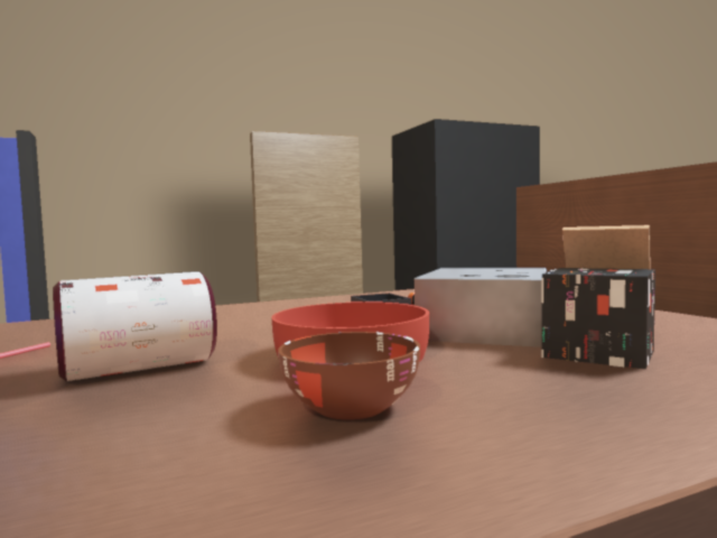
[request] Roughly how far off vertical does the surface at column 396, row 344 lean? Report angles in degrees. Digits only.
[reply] 5
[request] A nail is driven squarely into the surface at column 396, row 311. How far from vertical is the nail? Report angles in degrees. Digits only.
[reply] 89
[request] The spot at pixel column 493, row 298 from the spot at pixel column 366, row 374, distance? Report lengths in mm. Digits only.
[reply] 224
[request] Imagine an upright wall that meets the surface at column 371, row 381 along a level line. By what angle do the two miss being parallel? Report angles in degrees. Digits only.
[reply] 12
